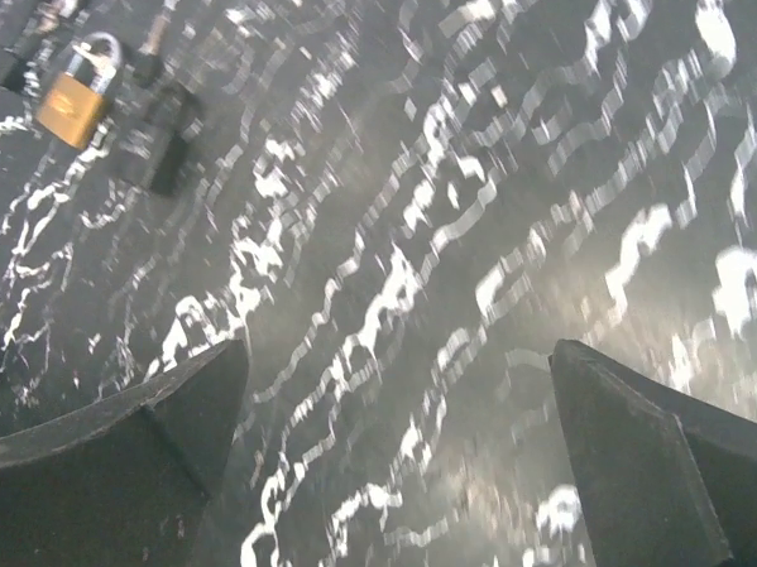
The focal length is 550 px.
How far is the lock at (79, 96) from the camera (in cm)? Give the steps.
Actual size ≈ 9.9 cm
Edge pixels: (57, 135), (114, 36)
Size in pixels = √((114 − 57)² + (135 − 36)²) = 114 px
Depth = focal length × actual size ÷ size in pixels = 550 × 9.9 ÷ 114 = 47.8 cm
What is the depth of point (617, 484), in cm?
10.5
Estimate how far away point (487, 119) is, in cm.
34.1
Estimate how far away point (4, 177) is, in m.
0.516
